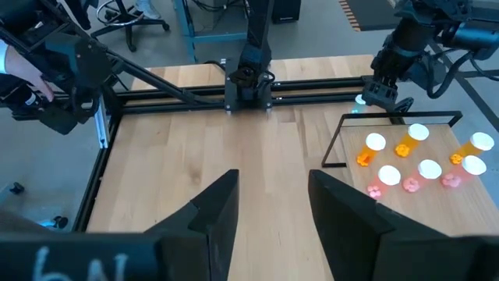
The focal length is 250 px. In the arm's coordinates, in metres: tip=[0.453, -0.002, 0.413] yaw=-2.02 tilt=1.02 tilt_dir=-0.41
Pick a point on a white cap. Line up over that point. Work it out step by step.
White cap: at (388, 174)
Spot straight below the gripper: below the picture
Error right in the picture ≈ 0.168 m
Error up in the picture ≈ 0.119 m
Picture right, in the arm's axes = (cos(yaw), sin(yaw)) = (cos(-2.02), sin(-2.02)) = (-0.434, -0.901)
Picture up, in the arm's axes = (-sin(yaw), cos(yaw)) = (0.901, -0.434)
Move = error right × picture right + error up × picture up = 0.168 × (-0.434, -0.901) + 0.119 × (0.901, -0.434) = (0.034, -0.203) m
Target = tip + move = (0.453, -0.002) + (0.034, -0.203) = (0.487, -0.205) m
Length of the move = √(0.034² + (-0.203)²) = 0.206 m
Lined up to begin with (within 0.02 m)? 0.206 ≥ 0.02, so no
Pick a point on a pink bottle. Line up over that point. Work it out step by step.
Pink bottle: at (426, 172)
Spot straight below the gripper: below the picture
Error right in the picture ≈ 0.220 m
Error up in the picture ≈ 0.119 m
Picture right, in the arm's axes = (cos(yaw), sin(yaw)) = (cos(-2.02), sin(-2.02)) = (-0.434, -0.901)
Picture up, in the arm's axes = (-sin(yaw), cos(yaw)) = (0.901, -0.434)
Move = error right × picture right + error up × picture up = 0.220 × (-0.434, -0.901) + 0.119 × (0.901, -0.434) = (0.012, -0.250) m
Target = tip + move = (0.453, -0.002) + (0.012, -0.250) = (0.465, -0.252) m
Length of the move = √(0.012² + (-0.250)²) = 0.250 m
Lined up to begin with (within 0.02 m)? 0.250 ≥ 0.02, so no
